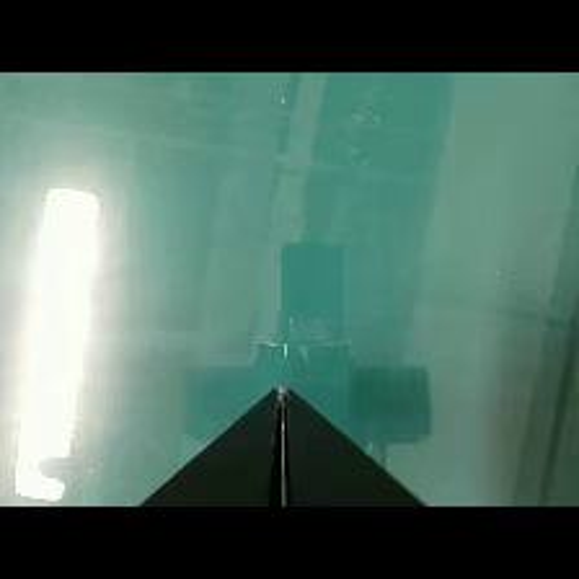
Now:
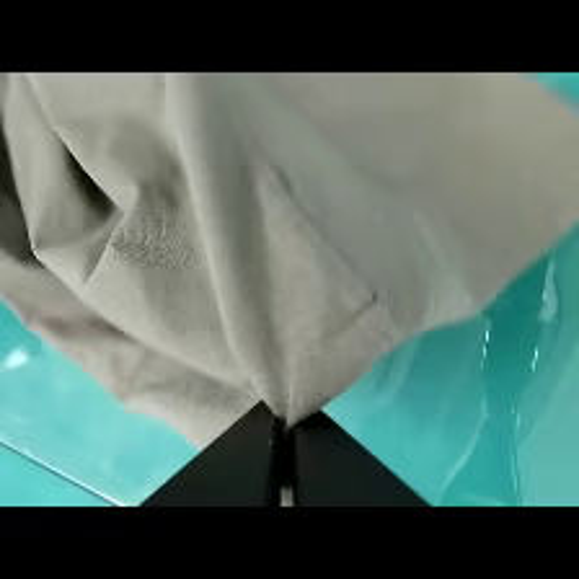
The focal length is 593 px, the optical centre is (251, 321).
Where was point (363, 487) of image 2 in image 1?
on the gripper
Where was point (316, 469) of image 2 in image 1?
on the gripper
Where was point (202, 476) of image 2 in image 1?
on the gripper
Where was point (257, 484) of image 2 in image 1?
on the gripper
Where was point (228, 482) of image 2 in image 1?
on the gripper
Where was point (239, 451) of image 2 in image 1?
on the gripper
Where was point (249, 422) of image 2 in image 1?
on the gripper
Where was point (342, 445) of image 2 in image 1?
on the gripper
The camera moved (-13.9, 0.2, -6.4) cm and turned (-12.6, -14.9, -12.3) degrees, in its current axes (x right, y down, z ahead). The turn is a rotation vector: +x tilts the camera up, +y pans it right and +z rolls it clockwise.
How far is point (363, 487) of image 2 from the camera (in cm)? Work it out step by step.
In image 1: it moves with the camera, so can't triangulate
Estimated depth ≈ 11.0 cm
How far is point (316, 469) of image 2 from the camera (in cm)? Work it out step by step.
In image 1: it moves with the camera, so can't triangulate
Estimated depth ≈ 12.0 cm
